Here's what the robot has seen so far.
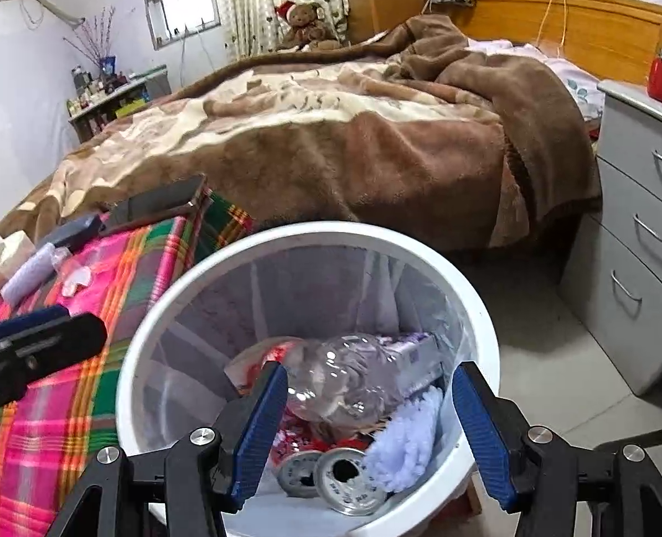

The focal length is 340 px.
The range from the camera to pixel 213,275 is 263 mm.
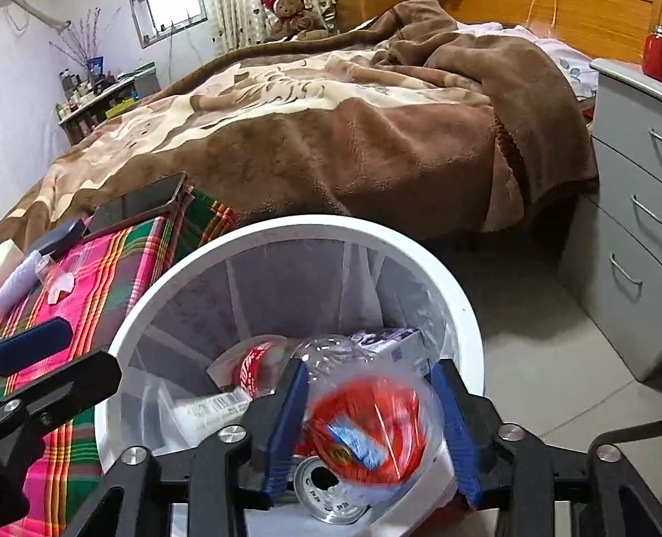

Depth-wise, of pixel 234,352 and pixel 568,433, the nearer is pixel 234,352.
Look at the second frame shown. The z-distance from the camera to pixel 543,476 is 52 mm.
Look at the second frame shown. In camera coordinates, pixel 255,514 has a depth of 161 mm.
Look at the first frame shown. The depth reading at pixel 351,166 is 566 mm.
